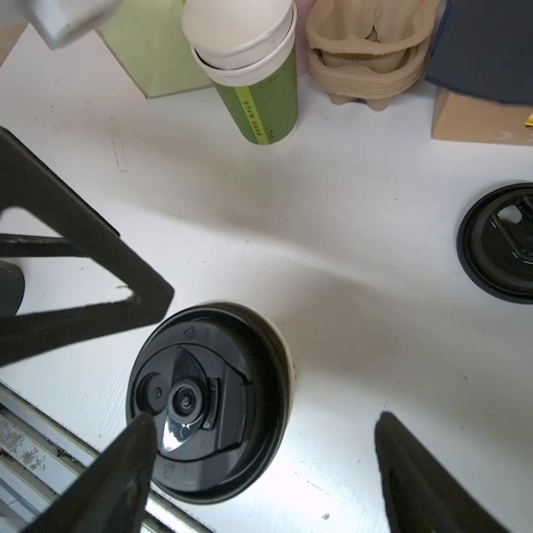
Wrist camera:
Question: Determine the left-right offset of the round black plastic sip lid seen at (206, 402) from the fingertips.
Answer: left 1.0 inches

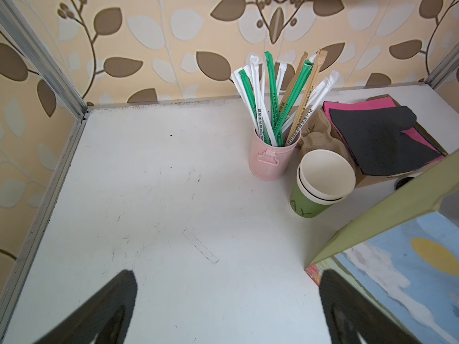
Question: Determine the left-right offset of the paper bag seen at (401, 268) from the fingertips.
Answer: right 6.3 inches

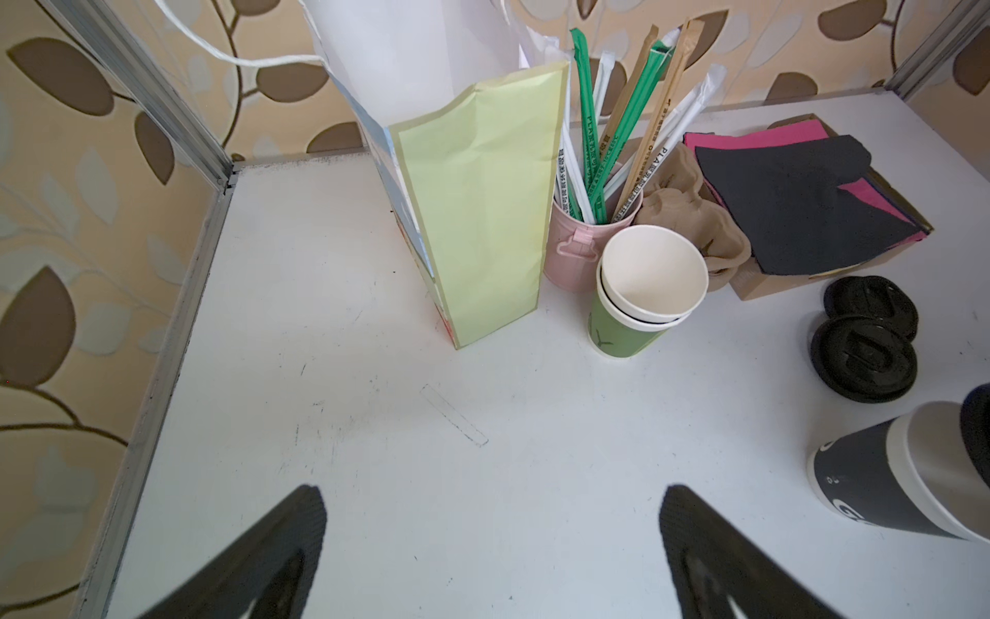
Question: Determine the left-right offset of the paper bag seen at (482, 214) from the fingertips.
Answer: left 0.2 inches

